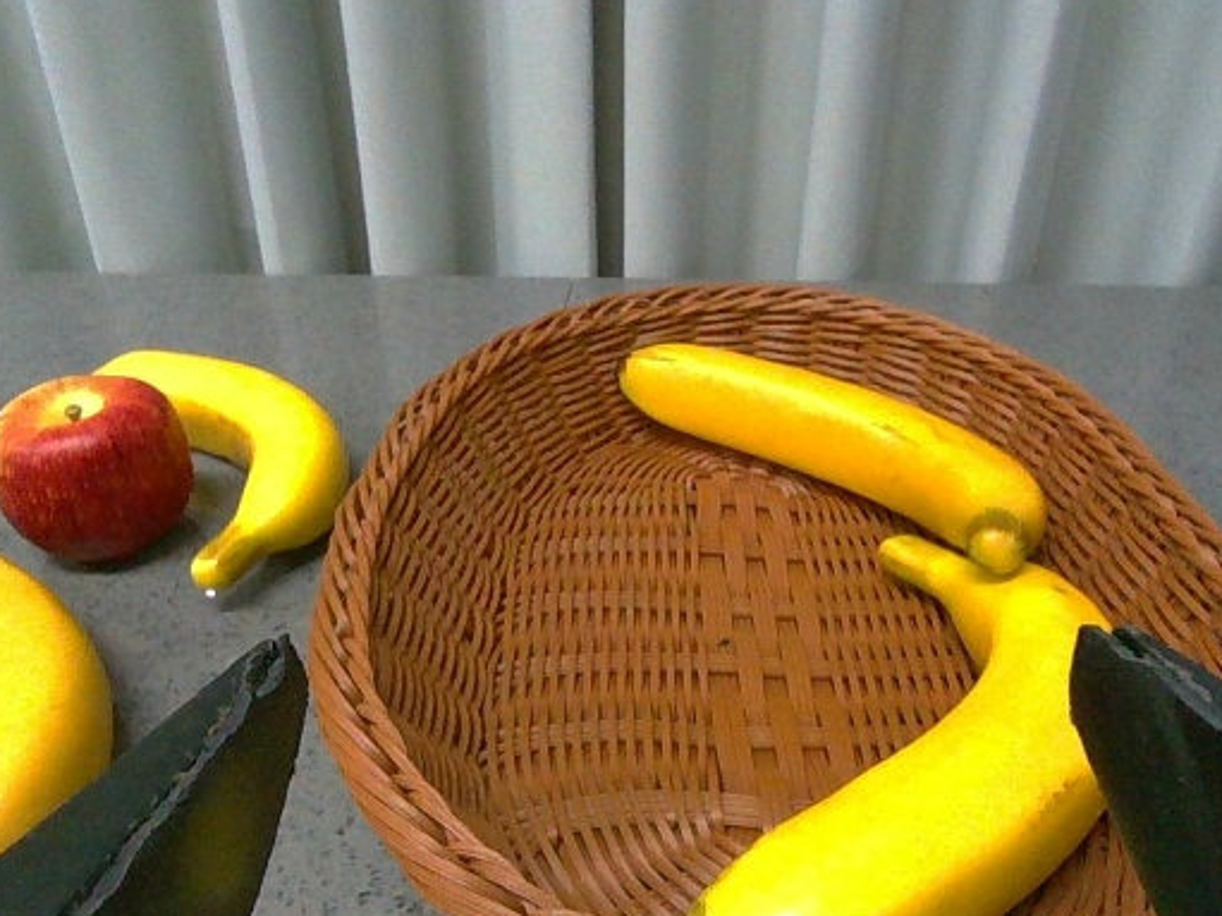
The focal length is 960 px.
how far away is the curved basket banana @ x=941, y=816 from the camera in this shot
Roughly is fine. I'd say 21 cm.
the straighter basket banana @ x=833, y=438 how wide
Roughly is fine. Looks like 4 cm.
